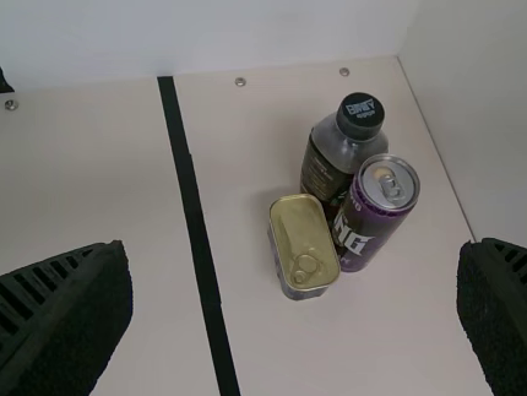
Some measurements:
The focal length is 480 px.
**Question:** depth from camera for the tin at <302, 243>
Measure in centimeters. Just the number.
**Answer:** 47.8

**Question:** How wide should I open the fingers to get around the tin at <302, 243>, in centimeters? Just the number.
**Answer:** 5.6

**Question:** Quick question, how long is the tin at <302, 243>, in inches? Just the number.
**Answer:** 4.0

